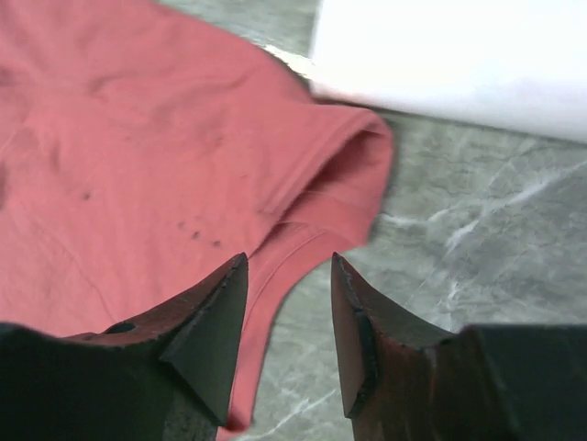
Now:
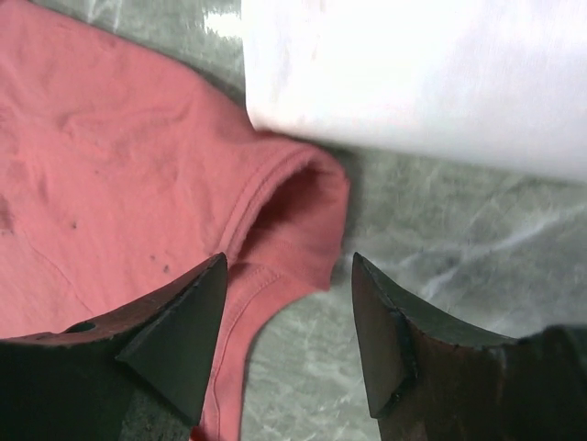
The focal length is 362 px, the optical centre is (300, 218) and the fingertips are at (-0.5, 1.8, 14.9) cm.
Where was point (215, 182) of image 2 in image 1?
[262, 149]
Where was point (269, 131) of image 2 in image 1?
[328, 99]
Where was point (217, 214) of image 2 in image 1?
[262, 180]
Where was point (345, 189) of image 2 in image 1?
[389, 152]
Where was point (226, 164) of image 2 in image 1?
[277, 132]
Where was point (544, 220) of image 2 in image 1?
[548, 178]
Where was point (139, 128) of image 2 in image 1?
[187, 94]
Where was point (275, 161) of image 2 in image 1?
[333, 127]
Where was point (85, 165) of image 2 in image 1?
[114, 131]
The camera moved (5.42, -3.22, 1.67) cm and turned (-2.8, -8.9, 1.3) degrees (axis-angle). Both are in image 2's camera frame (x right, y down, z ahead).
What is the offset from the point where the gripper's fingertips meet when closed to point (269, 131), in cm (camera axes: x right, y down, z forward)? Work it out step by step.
In image 1: (328, 99)
Lens distortion: small
Corrected for the turn = (328, 99) rotated by (2.8, 8.9, -1.3) degrees = (384, 75)
Parallax in x = 384 - 269 = 115 px
Pixels from centre = 384 - 300 = 84 px
Depth = (focal length * move right - pixels from centre * move ahead) / parallax = (362 * 5.42 - 84 * 1.67) / 115 = (1962.04 - 140.28) / 115 = 1821.76 / 115 = 15.8 cm
Right of the camera = (x - centre x) * depth / focal length = (269 - 300) * 15.8 / 362 = -1.4 cm
Down from the camera = (y - centre y) * depth / focal length = (131 - 218) * 15.8 / 362 = -3.8 cm
From the fingertips = (right, down, depth) - fingertips = (-1.4, -3.8, 15.8) - (-0.5, 1.8, 14.9) = (-0.9, -5.6, 0.9) cm
Between the fingers? no
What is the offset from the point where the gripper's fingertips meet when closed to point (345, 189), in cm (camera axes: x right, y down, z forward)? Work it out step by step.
In image 1: (389, 152)
Lens distortion: small
Corrected for the turn = (389, 152) rotated by (2.8, 8.9, -1.3) degrees = (451, 127)
Parallax in x = 451 - 345 = 106 px
Pixels from centre = 451 - 300 = 151 px
Depth = (focal length * move right - pixels from centre * move ahead) / parallax = (362 * 5.42 - 151 * 1.67) / 106 = (1962.04 - 252.17) / 106 = 1709.87 / 106 = 16.1 cm
Right of the camera = (x - centre x) * depth / focal length = (345 - 300) * 16.1 / 362 = 2.0 cm
Down from the camera = (y - centre y) * depth / focal length = (189 - 218) * 16.1 / 362 = -1.3 cm
From the fingertips = (right, down, depth) - fingertips = (2.0, -1.3, 16.1) - (-0.5, 1.8, 14.9) = (2.5, -3.1, 1.2) cm
Between the fingers? no
